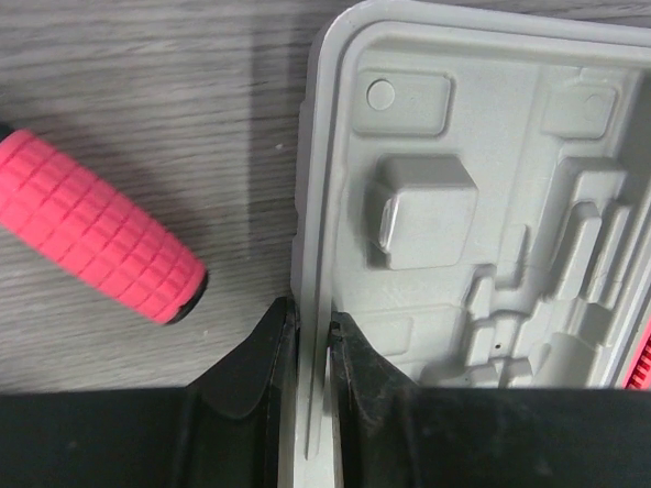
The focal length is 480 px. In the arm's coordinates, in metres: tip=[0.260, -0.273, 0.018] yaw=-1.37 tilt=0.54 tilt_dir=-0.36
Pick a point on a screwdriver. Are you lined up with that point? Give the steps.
Screwdriver: at (75, 220)
Spot straight below the gripper: (312, 317)
Error right in the image ≈ -0.058 m
Error up in the image ≈ 0.044 m
Image right, in the arm's axes = (cos(yaw), sin(yaw)) = (cos(-1.37), sin(-1.37)) = (0.199, -0.980)
Image up, in the arm's axes = (-sin(yaw), cos(yaw)) = (0.980, 0.199)
Move = error right × image right + error up × image up = -0.058 × (0.199, -0.980) + 0.044 × (0.980, 0.199) = (0.032, 0.066) m
Goal = tip + move = (0.260, -0.273) + (0.032, 0.066) = (0.292, -0.207) m
Distance to move = √(0.032² + 0.066²) = 0.073 m
Lined up (within 0.02 m)? 0.073 ≥ 0.02, so no
